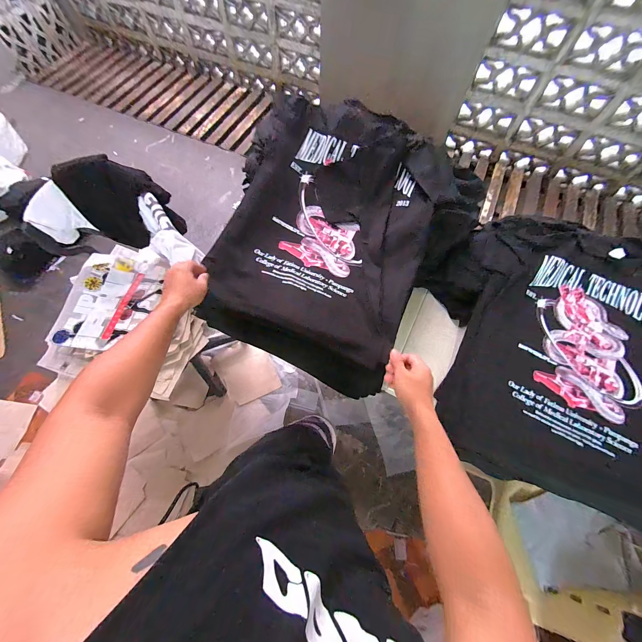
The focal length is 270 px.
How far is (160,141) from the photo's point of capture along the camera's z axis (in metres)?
2.177

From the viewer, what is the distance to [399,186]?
2.357ft

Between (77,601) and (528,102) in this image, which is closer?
(77,601)

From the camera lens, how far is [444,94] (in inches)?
74.88

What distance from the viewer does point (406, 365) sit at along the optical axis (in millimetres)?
518

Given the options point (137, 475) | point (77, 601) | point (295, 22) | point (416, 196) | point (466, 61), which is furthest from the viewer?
point (295, 22)

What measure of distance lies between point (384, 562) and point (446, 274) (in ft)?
3.862

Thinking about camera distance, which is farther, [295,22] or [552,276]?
[295,22]

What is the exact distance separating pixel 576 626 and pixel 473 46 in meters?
2.739

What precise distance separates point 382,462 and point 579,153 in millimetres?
2378

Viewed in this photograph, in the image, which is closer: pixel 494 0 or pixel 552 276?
pixel 552 276

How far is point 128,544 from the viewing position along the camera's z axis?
19.3 centimetres

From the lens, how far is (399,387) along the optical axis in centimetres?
47.7

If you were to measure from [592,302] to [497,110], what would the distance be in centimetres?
184.4

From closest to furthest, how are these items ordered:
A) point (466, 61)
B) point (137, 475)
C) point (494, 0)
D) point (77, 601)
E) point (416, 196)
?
1. point (77, 601)
2. point (416, 196)
3. point (137, 475)
4. point (494, 0)
5. point (466, 61)

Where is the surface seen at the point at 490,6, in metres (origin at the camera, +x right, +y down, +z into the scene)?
(0.956, -1.779, 1.525)

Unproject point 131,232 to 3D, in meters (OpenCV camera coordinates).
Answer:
(-0.630, -0.294, 0.894)

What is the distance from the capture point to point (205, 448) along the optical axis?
1.247m

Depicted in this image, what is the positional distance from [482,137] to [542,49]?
0.512 metres

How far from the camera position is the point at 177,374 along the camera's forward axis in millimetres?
875

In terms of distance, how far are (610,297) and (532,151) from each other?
5.887ft

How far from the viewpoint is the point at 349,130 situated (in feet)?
2.384

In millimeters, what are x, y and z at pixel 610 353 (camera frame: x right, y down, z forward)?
(693, 77, 645)
